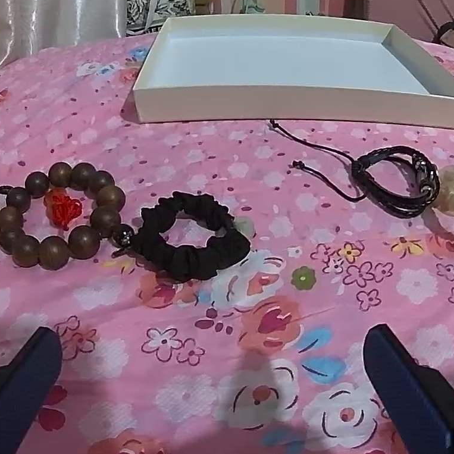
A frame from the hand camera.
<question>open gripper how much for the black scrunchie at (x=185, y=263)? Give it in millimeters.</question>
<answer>56 millimeters</answer>
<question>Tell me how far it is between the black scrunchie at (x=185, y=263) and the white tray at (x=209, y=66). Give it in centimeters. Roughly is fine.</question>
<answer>29 centimeters</answer>
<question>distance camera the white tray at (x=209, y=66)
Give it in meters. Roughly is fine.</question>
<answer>0.40 meters</answer>
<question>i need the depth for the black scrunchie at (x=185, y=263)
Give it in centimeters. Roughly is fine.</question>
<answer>19 centimeters</answer>
